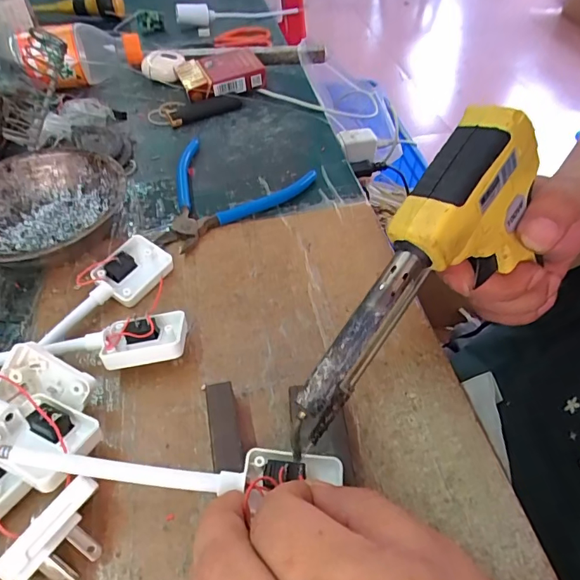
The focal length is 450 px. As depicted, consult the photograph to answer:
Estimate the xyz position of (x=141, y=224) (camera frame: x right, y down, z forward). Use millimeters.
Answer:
(-123, -54, 372)

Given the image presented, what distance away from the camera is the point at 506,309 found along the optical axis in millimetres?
268

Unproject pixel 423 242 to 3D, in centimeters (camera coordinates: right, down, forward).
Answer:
(5.7, -2.0, 19.2)

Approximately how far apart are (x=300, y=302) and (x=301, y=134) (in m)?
0.22

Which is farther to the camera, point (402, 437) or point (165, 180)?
point (165, 180)

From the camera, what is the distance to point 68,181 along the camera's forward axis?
15.11 inches

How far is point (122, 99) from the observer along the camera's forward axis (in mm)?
520

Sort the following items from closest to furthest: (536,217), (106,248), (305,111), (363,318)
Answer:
(363,318) → (536,217) → (106,248) → (305,111)

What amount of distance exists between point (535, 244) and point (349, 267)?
0.451 feet

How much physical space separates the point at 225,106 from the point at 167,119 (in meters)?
0.06

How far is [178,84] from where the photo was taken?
532 mm

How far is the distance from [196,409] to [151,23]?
2.013 feet

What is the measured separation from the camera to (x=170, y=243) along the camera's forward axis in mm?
353

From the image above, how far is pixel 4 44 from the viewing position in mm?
505

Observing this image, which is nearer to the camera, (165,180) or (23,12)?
(165,180)

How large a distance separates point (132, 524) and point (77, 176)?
0.28 meters

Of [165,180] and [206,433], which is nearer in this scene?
[206,433]

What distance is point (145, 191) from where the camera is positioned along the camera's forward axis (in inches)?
15.86

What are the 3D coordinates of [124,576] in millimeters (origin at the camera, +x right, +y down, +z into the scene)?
(-77, 134, 211)

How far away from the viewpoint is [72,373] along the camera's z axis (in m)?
0.25

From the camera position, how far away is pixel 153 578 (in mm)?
211

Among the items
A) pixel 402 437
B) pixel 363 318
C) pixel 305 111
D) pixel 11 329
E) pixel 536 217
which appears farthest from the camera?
pixel 305 111

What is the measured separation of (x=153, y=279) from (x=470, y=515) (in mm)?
242
